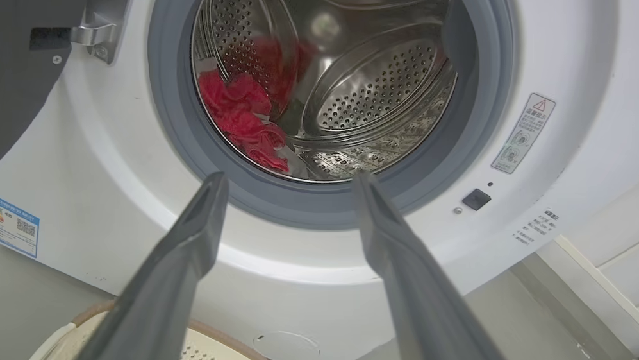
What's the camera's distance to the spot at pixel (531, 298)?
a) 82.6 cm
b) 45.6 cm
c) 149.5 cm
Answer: c
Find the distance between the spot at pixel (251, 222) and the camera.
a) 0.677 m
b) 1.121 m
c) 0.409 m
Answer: c
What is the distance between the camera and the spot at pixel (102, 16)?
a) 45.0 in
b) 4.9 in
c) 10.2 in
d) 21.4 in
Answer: c
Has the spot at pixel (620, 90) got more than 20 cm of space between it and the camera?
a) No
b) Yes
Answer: b
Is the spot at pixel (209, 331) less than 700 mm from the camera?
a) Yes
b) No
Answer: a
